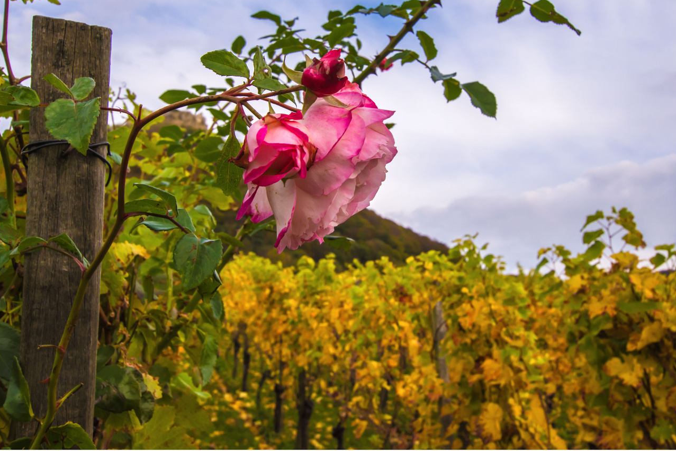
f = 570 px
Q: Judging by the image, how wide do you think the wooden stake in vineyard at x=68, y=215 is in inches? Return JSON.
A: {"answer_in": 2.8}
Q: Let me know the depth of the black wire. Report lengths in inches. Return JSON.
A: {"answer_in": 21.4}
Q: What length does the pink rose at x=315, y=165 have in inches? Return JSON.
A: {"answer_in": 4.1}
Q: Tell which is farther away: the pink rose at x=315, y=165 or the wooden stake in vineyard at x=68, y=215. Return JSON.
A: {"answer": "wooden stake in vineyard"}
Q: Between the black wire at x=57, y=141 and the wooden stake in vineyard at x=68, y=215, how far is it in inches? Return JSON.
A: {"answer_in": 2.8}
